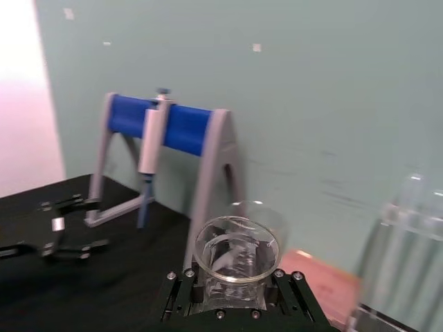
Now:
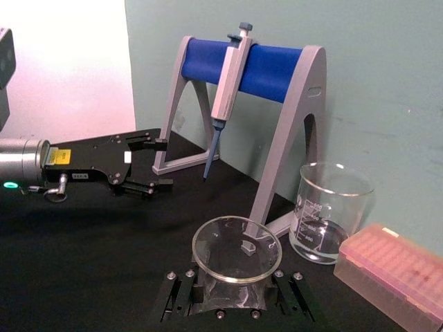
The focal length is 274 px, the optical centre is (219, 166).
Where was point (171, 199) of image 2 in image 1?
[108, 252]
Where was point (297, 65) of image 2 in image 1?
[210, 125]
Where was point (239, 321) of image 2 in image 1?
on the gripper
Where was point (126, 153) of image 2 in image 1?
[56, 220]
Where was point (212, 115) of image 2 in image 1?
[140, 170]
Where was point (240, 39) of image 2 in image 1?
[158, 102]
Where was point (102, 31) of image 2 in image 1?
[18, 79]
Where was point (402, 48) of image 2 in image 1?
[290, 106]
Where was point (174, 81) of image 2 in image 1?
[101, 135]
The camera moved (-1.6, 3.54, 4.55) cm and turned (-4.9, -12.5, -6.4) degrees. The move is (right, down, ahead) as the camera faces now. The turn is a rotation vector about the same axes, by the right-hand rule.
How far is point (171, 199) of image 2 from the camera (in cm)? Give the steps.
Match in image 1: (108, 252)
Lens distortion: small
With the camera's turn undone = (108, 252) rotated by (4.9, 12.5, 6.4) degrees = (168, 214)
Parallax in y = 214 - 199 = 15 px
Pixels from centre = 214 - 166 = 48 px
Depth = (focal length * move down - pixels from centre * move ahead) / parallax = (274 * 3.54 - 48 * 4.55) / 15 = (969.96 - 218.4) / 15 = 751.56 / 15 = 50.1 cm
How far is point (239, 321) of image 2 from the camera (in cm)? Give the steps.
Match in image 1: it moves with the camera, so can't triangulate
Estimated depth ≈ 10.8 cm
